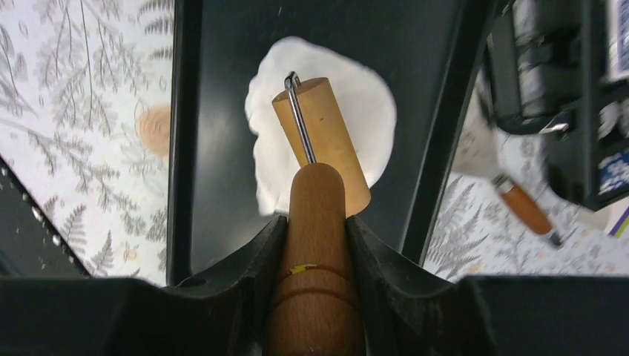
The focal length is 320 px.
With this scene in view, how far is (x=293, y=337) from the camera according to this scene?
87 millimetres

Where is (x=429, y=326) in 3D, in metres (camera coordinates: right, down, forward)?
(0.017, 0.022, 0.049)

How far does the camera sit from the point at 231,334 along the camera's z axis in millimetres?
64

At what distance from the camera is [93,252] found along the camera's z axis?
0.897 feet

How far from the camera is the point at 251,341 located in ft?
0.27

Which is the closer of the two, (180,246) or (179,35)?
(179,35)

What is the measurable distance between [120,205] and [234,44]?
0.16 m

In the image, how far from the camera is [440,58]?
286 mm

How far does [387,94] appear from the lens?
27.9cm

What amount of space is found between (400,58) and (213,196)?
20.4cm

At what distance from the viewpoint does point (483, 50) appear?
27.2cm

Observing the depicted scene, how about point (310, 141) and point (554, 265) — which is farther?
point (554, 265)

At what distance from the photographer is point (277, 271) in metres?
0.12

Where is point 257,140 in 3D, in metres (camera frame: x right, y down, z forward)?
(-0.050, -0.035, 0.271)

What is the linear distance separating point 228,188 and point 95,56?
13.7cm

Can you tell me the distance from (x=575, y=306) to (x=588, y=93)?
1.083 ft

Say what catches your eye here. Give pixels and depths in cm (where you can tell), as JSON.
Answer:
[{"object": "dough", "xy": [327, 70]}, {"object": "black tray", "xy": [223, 111], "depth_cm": 26.0}, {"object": "small rolling pin", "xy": [320, 142], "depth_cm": 20.0}]

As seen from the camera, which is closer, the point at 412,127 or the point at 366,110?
the point at 366,110
